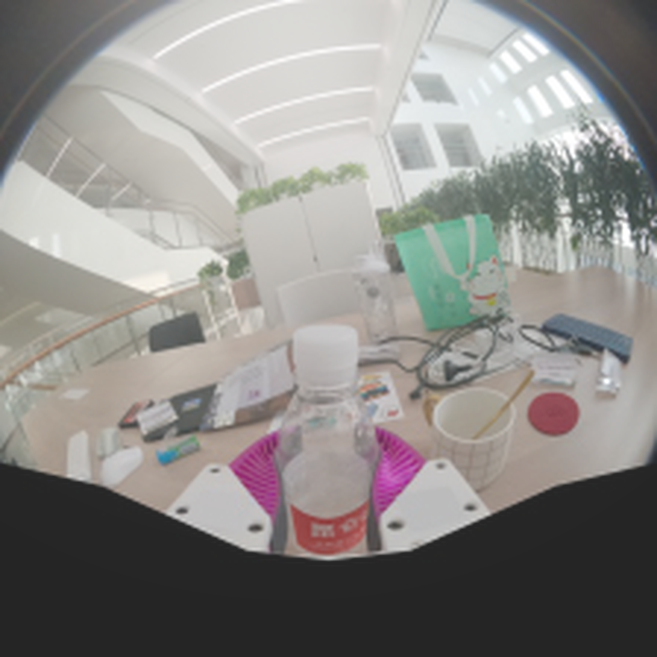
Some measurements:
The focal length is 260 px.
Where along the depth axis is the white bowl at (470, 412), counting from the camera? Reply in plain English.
Depth: 0.23 meters.

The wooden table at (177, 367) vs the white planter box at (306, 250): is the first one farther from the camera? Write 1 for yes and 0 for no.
0

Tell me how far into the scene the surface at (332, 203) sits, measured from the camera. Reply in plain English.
Approximately 2.64 meters.

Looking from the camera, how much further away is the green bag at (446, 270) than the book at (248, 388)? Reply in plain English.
By about 0.09 meters.

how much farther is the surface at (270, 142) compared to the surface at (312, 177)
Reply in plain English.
About 2.58 meters further away.

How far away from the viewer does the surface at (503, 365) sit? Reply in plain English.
Looks like 0.39 meters.

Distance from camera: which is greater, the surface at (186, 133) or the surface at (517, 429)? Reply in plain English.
The more distant is the surface at (186, 133).

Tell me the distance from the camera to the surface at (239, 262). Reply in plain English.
About 3.18 meters.

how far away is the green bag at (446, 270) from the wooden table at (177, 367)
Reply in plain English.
Around 0.89 meters.

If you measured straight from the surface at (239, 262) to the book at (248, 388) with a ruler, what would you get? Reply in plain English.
Looks like 3.04 meters.

